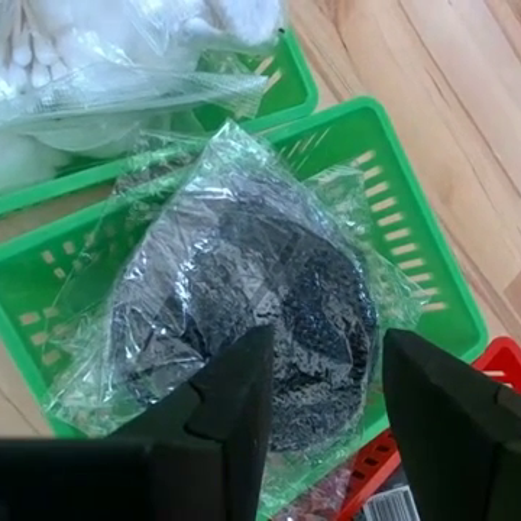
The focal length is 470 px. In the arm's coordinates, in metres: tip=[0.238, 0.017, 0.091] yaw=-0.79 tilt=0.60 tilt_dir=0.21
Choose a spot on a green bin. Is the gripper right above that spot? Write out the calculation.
Green bin: at (429, 261)
Going straight down, the gripper lands at: (276, 338)
Gap right in the image ≈ 0.074 m
Gap up in the image ≈ 0.029 m
Image right, in the arm's axes = (cos(yaw), sin(yaw)) = (cos(-0.79), sin(-0.79)) = (0.704, -0.710)
Image up, in the arm's axes = (-sin(yaw), cos(yaw)) = (0.710, 0.704)
Move = gap right × image right + gap up × image up = 0.074 × (0.704, -0.710) + 0.029 × (0.710, 0.704) = (0.073, -0.032) m
New position = tip + move = (0.238, 0.017) + (0.073, -0.032) = (0.311, -0.015) m
Distance to move = √(0.073² + (-0.032)²) = 0.080 m
Lined up (within 0.02 m)? 0.080 ≥ 0.02, so no
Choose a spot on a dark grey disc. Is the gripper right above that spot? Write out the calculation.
Dark grey disc: at (253, 303)
Going straight down, the gripper lands at: (276, 338)
Gap right in the image ≈ -0.008 m
Gap up in the image ≈ 0.011 m
Image right, in the arm's axes = (cos(yaw), sin(yaw)) = (cos(-0.79), sin(-0.79)) = (0.704, -0.710)
Image up, in the arm's axes = (-sin(yaw), cos(yaw)) = (0.710, 0.704)
Move = gap right × image right + gap up × image up = -0.008 × (0.704, -0.710) + 0.011 × (0.710, 0.704) = (0.002, 0.013) m
New position = tip + move = (0.238, 0.017) + (0.002, 0.013) = (0.240, 0.030) m
Distance to move = √(0.002² + 0.013²) = 0.013 m
Lined up (within 0.02 m)? 0.013 < 0.02, so yes
